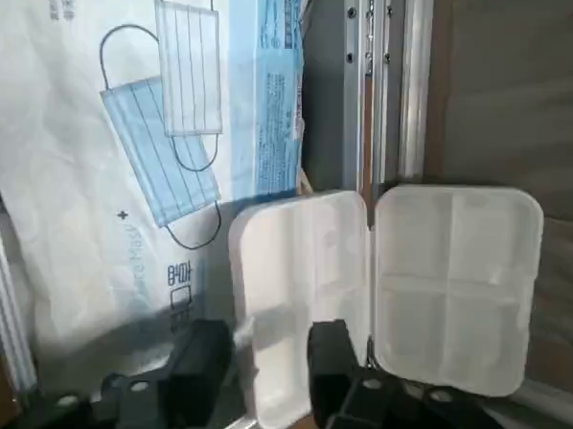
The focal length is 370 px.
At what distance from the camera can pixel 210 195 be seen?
6.54 inches

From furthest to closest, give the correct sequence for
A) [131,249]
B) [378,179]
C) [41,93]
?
[378,179]
[131,249]
[41,93]

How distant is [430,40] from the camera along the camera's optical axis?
0.638ft

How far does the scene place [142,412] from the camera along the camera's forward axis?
0.290 ft

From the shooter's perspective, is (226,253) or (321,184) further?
(321,184)

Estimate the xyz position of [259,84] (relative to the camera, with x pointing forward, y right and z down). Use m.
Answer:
(0.166, -0.012, -0.058)

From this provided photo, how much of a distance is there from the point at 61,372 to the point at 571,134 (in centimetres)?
22.5

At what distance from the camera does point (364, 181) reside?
0.646 ft

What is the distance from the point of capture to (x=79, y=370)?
13.9 centimetres

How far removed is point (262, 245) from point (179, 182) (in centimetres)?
4.3

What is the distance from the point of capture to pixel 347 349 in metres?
0.120

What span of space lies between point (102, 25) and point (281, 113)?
81 millimetres

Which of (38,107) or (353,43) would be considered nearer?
(38,107)

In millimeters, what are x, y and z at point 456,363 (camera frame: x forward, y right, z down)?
(187, 88, 77)

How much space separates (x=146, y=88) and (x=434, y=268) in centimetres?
15.6

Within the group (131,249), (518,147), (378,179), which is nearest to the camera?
(131,249)

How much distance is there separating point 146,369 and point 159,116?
10.6cm

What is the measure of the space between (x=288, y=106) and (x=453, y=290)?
12.3 centimetres

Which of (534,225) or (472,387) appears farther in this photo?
(472,387)

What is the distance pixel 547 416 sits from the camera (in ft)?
0.615

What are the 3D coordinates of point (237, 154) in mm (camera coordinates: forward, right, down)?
(169, -22, -27)

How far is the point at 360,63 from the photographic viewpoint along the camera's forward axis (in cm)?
18.2

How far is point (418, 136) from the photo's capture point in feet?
0.667
